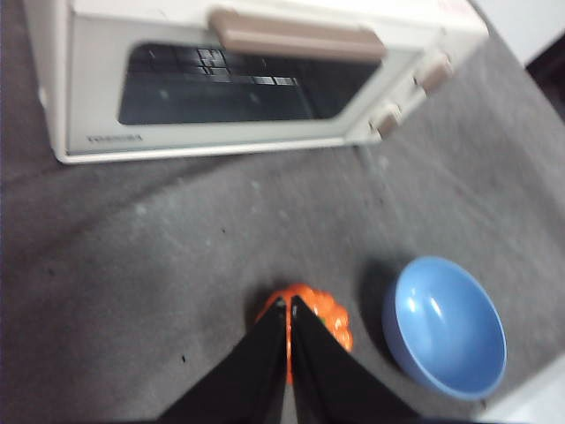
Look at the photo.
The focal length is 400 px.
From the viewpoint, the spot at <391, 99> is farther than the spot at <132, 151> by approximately 8.4 cm.
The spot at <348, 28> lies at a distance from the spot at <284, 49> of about 6.7 cm.
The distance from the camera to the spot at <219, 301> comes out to 35.8 cm.
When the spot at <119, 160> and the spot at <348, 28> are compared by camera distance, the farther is the spot at <119, 160>.
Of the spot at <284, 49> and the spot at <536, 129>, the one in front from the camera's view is the spot at <284, 49>.
